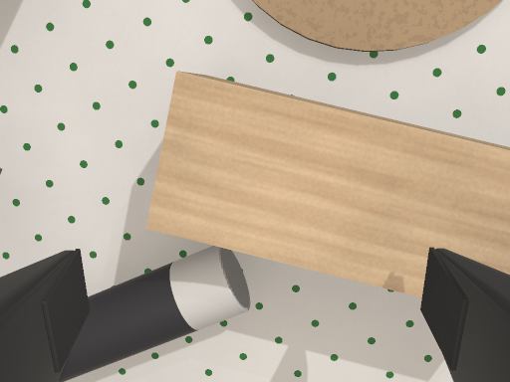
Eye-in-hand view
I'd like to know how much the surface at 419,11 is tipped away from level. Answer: 0 degrees
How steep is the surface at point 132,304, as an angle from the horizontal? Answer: 34 degrees
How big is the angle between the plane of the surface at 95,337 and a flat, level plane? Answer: 8 degrees
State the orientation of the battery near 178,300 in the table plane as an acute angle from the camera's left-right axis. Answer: 24 degrees
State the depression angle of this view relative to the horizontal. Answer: 78 degrees
